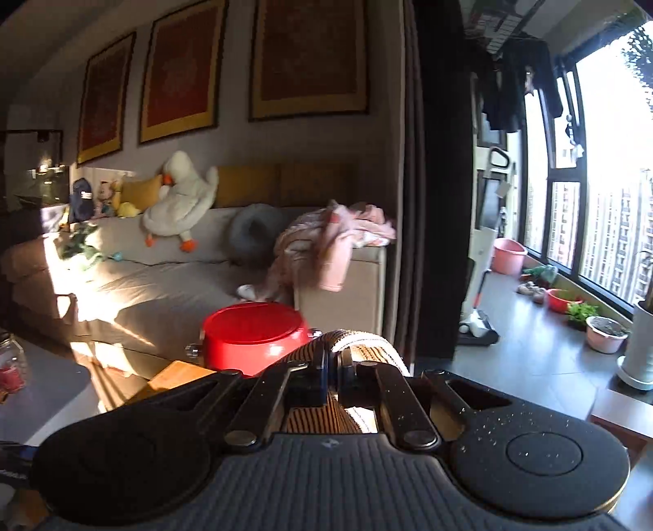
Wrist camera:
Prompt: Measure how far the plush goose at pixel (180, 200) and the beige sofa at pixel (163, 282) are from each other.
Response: 0.57 m

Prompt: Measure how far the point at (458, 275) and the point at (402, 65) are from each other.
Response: 0.87 m

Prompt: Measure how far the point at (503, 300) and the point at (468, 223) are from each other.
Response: 1.24 m

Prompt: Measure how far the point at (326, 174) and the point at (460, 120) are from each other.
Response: 0.71 m

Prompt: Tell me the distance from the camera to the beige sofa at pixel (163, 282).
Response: 1.18 m

